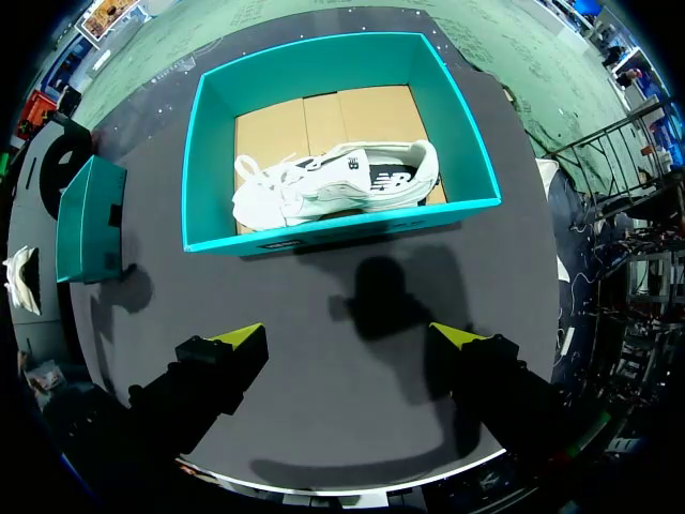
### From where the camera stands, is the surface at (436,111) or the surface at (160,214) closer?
The surface at (436,111), I think.

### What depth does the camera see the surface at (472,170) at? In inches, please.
About 10 in from the camera.

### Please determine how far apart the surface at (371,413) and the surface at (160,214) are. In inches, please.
That's roughly 23 in.

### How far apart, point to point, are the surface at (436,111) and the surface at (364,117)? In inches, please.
Best guess: 5 in.

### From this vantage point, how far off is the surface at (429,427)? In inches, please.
Roughly 13 in from the viewpoint.

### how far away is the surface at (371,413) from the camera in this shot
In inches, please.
Maybe 13 in.

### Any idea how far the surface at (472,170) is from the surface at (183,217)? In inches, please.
Looks like 14 in.

